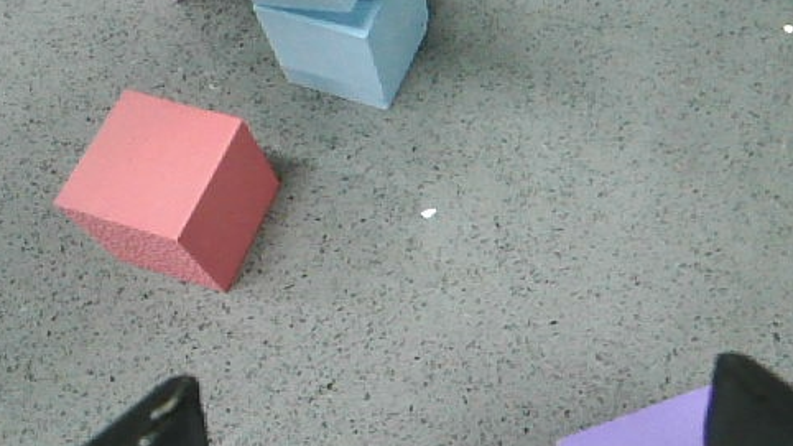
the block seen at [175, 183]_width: 82 mm.
